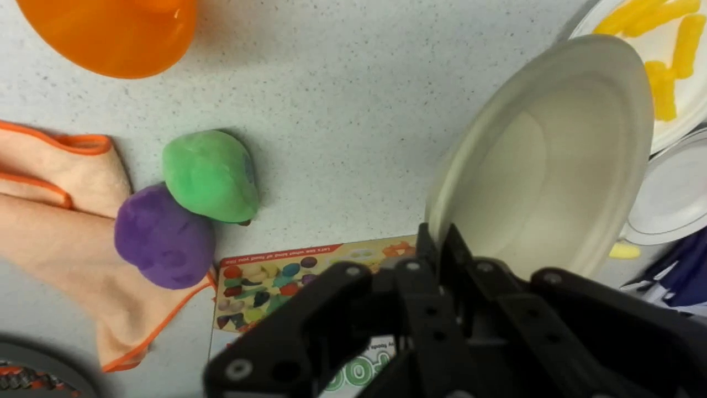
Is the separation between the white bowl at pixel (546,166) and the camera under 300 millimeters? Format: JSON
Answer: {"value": true}
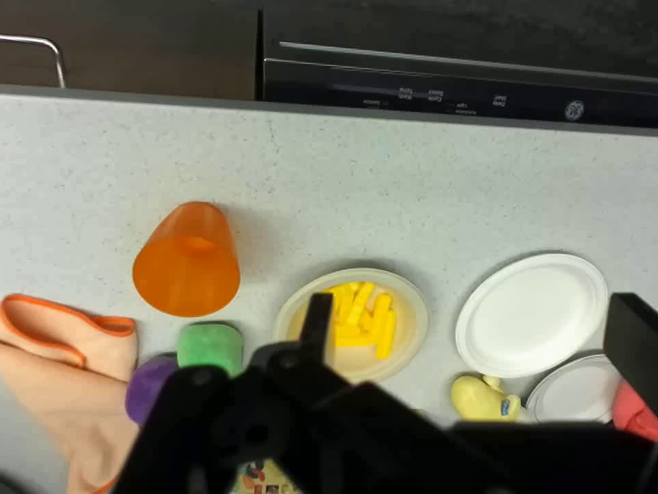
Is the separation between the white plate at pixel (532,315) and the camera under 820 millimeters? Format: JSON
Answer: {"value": true}
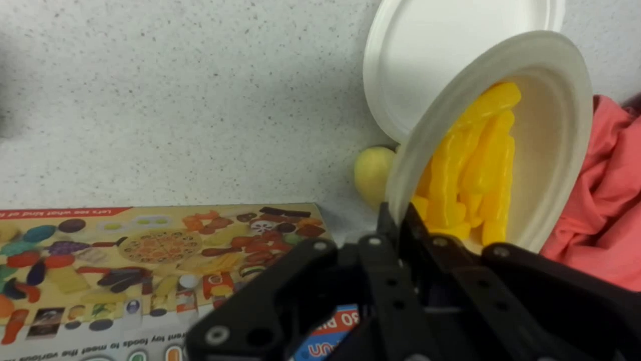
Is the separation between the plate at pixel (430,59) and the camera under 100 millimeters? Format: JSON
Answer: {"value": false}
